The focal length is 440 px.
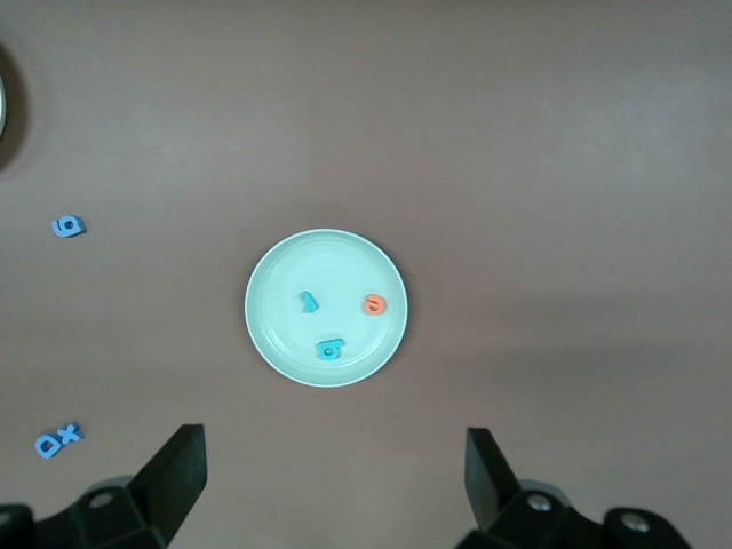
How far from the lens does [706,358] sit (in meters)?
0.572

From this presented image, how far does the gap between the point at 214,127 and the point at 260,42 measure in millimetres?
113

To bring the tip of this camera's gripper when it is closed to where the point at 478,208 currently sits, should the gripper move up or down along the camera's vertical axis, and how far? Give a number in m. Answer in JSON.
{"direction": "up", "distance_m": 0.143}

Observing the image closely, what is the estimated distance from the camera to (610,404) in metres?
0.583

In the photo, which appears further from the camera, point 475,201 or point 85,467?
point 85,467

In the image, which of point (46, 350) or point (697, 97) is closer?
point (697, 97)

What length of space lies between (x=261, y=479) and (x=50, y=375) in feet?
1.029

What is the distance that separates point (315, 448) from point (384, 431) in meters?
0.098

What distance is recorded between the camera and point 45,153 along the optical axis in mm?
539

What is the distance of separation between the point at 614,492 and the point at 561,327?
0.820 ft

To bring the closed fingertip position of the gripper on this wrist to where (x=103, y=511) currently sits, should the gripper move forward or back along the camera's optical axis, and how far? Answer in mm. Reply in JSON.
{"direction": "back", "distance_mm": 63}

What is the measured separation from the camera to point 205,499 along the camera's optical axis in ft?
2.004

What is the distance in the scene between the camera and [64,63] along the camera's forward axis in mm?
524

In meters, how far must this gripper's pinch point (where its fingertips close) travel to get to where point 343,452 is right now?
0.469

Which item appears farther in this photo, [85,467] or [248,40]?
[85,467]

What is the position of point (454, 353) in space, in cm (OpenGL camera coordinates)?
(11.1, -10.1, -57.4)

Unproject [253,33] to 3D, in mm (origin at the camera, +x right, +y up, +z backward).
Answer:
(-136, 285, -517)

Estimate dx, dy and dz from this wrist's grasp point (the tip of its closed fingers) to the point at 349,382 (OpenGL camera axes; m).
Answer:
(-0.014, -0.074, -0.392)

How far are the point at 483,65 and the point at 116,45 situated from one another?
0.436 meters

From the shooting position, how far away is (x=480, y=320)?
1.860 feet

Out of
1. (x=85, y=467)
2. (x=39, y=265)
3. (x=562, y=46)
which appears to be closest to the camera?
(x=562, y=46)

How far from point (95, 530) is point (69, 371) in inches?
23.58

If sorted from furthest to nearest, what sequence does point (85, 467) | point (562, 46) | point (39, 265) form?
point (85, 467) > point (39, 265) > point (562, 46)

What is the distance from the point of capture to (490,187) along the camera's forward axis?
0.541m

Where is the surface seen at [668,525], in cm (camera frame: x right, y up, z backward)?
(6.6, -5.5, -9.6)

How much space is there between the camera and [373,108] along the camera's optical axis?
52.8cm

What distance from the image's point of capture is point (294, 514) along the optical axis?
612mm
